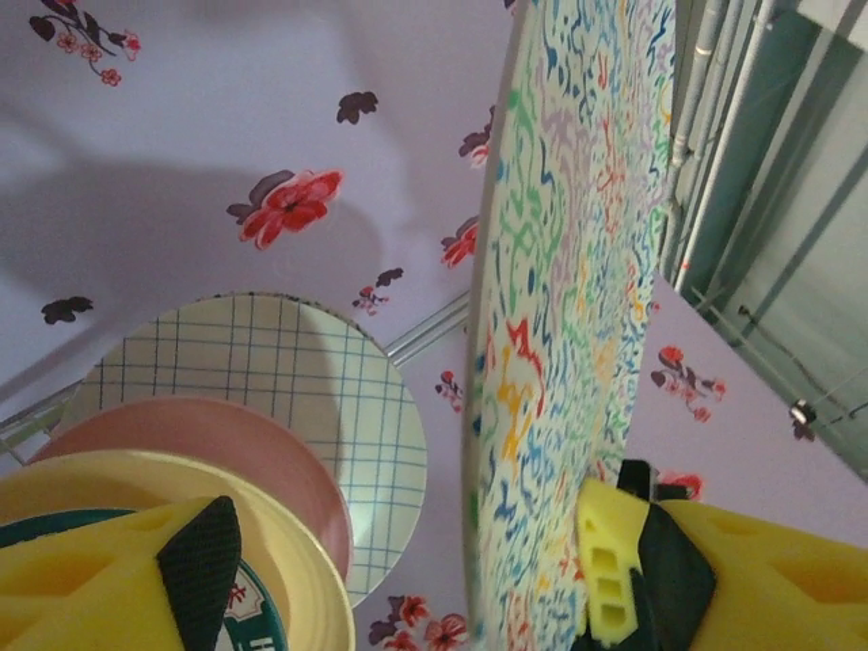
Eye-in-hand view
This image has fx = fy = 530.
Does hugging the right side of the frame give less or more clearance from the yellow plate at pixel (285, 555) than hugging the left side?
more
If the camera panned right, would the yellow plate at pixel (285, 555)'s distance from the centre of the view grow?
yes
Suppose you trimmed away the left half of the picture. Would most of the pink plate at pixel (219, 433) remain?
no
